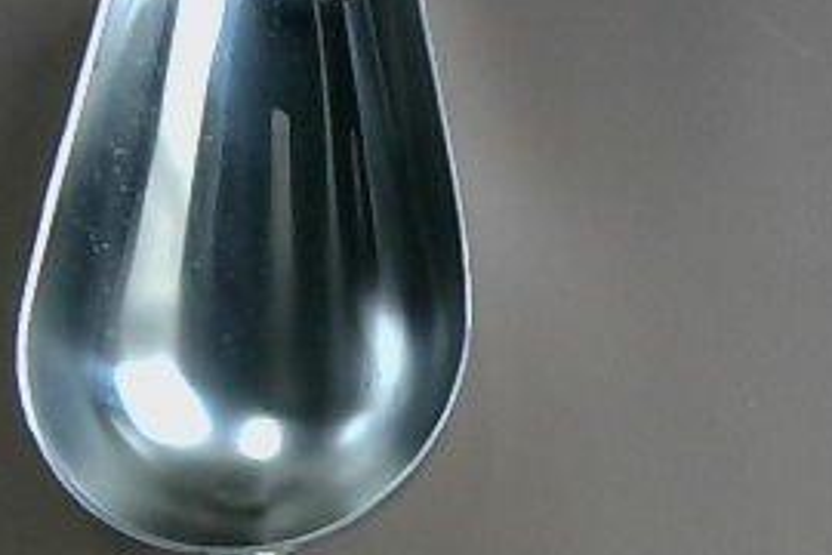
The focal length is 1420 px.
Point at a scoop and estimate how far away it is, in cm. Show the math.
Position in the image: (248, 285)
Edges: (27, 414), (380, 502)
Size in the image = √((380 - 27)² + (502 - 414)²) = 364 px
Actual size ≈ 7.4 cm
Distance from the camera = focal length × actual size / size in the image = 1420 × 7.4 / 364 = 28.9 cm
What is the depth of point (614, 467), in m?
0.33
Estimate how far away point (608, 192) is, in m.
0.33
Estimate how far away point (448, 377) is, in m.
0.30
